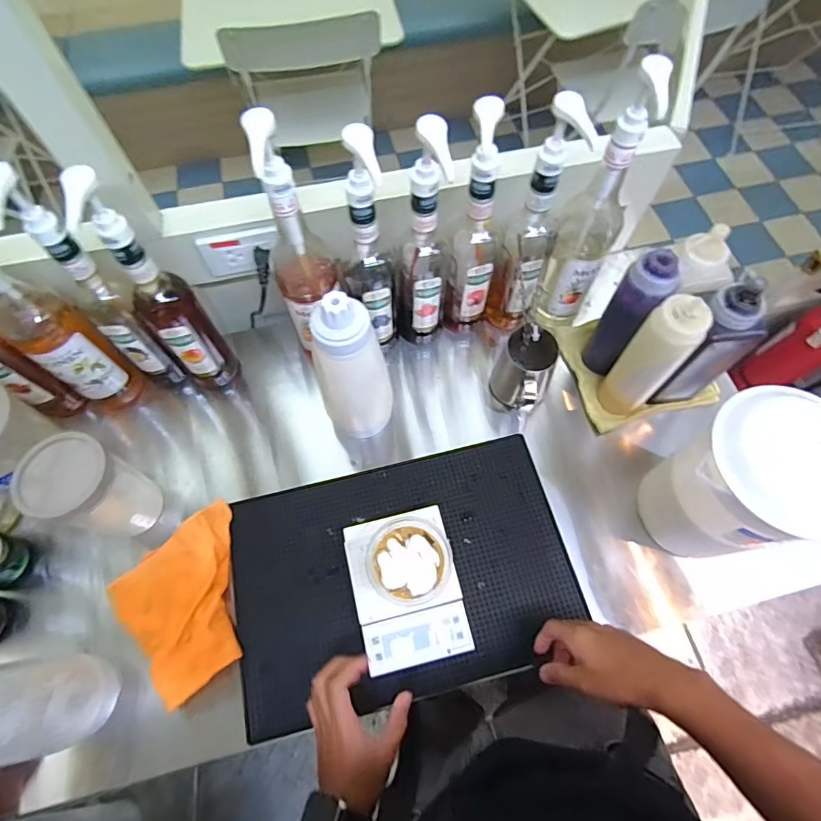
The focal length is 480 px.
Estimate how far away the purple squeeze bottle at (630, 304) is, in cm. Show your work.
Edge pixels: (674, 254), (583, 362)
True span ≈ 20.0 cm
Span in pixels = √((674 - 583)² + (362 - 254)²) = 141 px
Depth = focal length × true span / span in pixels = 480 × 20.0 / 141 = 68.1 cm
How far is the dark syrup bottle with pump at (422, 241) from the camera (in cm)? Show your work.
Edge pixels: (434, 114), (418, 342)
True span ≈ 30.8 cm
Span in pixels = √((434 - 418)² + (342 - 114)²) = 229 px
Depth = focal length × true span / span in pixels = 480 × 30.8 / 229 = 64.6 cm
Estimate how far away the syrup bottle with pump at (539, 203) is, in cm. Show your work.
Edge pixels: (582, 97), (500, 327)
True span ≈ 33.7 cm
Span in pixels = √((582 - 500)² + (327 - 97)²) = 244 px
Depth = focal length × true span / span in pixels = 480 × 33.7 / 244 = 66.3 cm
